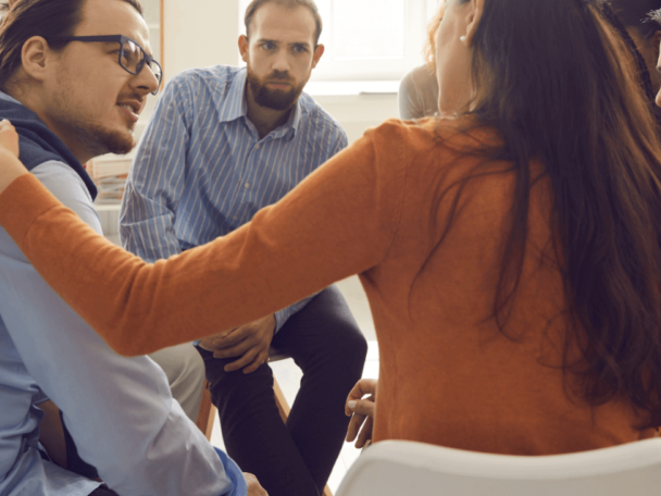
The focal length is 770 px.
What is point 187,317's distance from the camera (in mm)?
815

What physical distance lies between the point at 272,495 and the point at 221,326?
897 mm

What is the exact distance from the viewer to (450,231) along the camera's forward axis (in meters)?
0.79

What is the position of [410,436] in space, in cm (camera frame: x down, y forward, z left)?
(20, 84, -9)

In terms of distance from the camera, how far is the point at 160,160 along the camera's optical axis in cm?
220

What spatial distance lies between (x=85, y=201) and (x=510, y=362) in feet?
1.91

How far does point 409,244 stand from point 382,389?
20cm

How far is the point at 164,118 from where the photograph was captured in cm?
224

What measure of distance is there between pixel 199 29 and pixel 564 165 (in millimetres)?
3763

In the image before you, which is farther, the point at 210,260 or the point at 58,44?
the point at 58,44

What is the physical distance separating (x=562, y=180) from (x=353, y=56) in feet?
13.7

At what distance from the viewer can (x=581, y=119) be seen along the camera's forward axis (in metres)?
0.82

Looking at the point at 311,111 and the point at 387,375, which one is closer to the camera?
the point at 387,375

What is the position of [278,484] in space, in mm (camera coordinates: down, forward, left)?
(487, 1619, 105)

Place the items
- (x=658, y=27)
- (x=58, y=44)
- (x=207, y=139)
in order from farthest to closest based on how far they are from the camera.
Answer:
(x=207, y=139), (x=658, y=27), (x=58, y=44)

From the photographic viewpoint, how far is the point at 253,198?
223cm

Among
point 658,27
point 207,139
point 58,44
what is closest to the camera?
point 58,44

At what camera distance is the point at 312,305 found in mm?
2079

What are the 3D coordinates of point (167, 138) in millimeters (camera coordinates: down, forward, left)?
(-313, 2221, 463)

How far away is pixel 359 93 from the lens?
4.47m

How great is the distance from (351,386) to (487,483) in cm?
132

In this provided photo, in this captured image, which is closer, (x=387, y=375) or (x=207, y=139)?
(x=387, y=375)

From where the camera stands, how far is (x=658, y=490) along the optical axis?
2.15 feet
